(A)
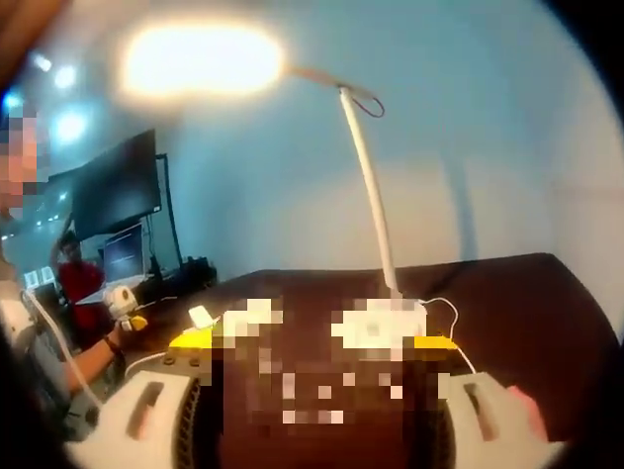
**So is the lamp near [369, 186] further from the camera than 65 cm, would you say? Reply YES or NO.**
NO

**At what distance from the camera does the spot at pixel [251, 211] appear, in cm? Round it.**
103

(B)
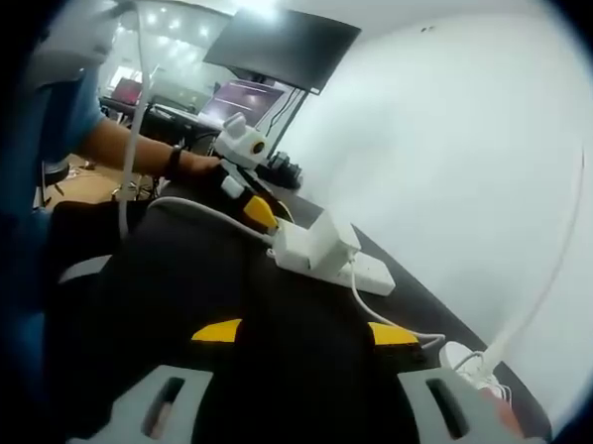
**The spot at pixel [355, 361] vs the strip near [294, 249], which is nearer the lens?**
spot at pixel [355, 361]

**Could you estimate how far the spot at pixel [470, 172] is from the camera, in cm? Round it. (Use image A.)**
40

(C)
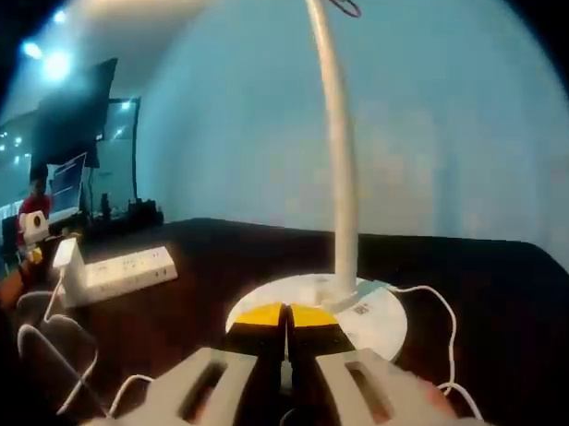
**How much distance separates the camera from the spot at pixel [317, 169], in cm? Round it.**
47

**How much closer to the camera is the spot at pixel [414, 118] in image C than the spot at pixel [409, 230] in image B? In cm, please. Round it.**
37

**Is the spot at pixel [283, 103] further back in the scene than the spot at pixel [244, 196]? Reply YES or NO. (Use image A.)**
NO

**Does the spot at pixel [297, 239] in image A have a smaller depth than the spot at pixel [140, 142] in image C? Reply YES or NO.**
YES

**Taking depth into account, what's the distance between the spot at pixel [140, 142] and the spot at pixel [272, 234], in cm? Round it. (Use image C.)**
229

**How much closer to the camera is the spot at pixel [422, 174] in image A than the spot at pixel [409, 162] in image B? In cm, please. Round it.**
28

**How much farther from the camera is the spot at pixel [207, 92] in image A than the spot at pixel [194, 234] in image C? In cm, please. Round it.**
72

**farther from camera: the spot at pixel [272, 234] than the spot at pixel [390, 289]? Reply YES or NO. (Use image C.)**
YES

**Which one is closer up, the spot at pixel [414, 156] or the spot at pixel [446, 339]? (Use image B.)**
spot at pixel [446, 339]

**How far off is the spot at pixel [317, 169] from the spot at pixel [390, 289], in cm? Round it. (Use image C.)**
36

